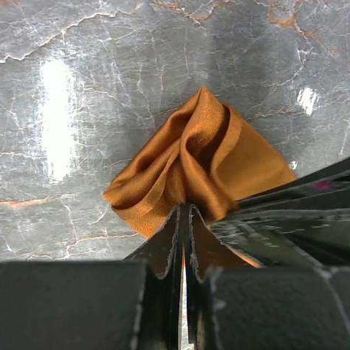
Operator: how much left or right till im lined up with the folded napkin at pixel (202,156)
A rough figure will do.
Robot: About 9 mm to the right, I think.
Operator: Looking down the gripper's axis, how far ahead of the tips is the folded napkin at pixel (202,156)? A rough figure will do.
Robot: Roughly 25 mm ahead of the tips.
